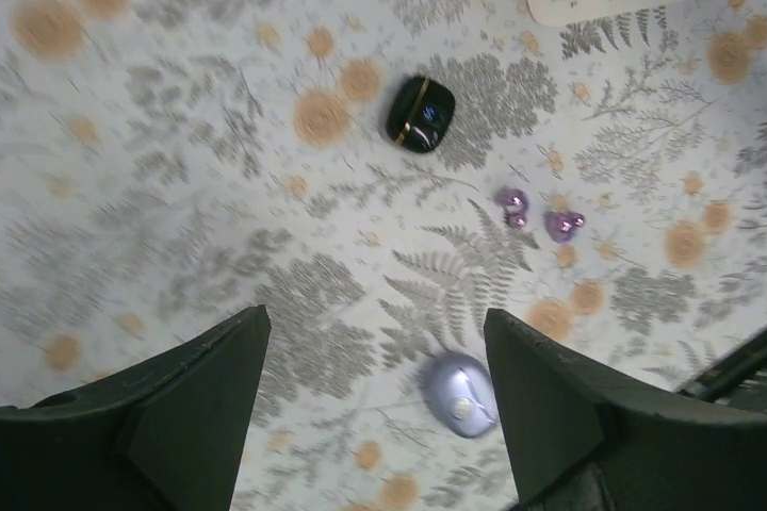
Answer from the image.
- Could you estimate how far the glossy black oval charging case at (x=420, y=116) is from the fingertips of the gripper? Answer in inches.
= 8.3
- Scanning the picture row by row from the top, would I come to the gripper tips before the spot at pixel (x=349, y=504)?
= yes
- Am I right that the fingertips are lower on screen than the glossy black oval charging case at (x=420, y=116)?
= yes
